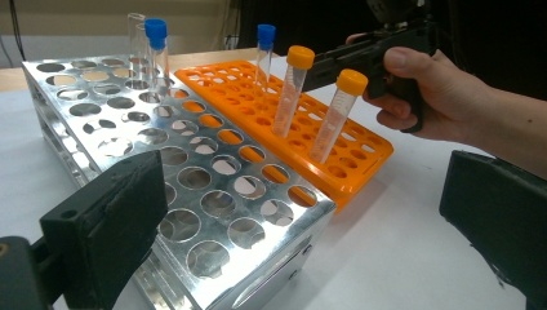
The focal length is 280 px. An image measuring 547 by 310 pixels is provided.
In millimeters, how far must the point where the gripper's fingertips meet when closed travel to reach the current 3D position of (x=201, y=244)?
61

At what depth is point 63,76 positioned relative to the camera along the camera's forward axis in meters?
0.216

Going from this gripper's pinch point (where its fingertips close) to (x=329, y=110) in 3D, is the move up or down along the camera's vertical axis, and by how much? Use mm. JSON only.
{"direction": "up", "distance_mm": 37}

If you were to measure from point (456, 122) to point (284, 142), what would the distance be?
0.179 metres

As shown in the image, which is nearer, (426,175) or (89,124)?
(89,124)

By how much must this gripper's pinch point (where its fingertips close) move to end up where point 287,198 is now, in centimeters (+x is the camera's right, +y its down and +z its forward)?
(-0.1, 2.4, 5.8)

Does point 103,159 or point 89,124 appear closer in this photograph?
point 103,159

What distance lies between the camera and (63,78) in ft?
0.704

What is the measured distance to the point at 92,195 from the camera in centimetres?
6.1

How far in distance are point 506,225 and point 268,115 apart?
24.2 centimetres

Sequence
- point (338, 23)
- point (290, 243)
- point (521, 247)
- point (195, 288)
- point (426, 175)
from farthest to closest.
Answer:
point (338, 23) > point (426, 175) > point (290, 243) > point (195, 288) > point (521, 247)

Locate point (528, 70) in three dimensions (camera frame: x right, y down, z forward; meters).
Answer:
(0.747, -0.248, 0.814)

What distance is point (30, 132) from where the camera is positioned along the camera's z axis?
0.263m

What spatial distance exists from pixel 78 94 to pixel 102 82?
0.084ft

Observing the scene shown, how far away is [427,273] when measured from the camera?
243 mm

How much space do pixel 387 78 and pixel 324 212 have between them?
17.7 cm

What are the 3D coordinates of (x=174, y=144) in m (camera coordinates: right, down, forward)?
(-0.064, -0.007, 0.183)

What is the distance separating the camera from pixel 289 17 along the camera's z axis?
4.527ft

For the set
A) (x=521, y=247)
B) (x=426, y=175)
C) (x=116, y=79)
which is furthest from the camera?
(x=426, y=175)

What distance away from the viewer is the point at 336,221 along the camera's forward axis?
0.875ft

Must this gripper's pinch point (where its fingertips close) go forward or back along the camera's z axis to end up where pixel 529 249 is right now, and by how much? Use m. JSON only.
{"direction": "back", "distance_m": 0.046}

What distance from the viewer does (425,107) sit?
0.955 ft

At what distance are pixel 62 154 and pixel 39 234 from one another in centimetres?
6.8

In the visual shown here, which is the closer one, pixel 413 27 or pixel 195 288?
pixel 195 288

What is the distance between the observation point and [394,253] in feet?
0.823

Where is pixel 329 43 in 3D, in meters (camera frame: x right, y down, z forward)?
(0.255, -0.504, 1.260)

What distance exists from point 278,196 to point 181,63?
1.428ft
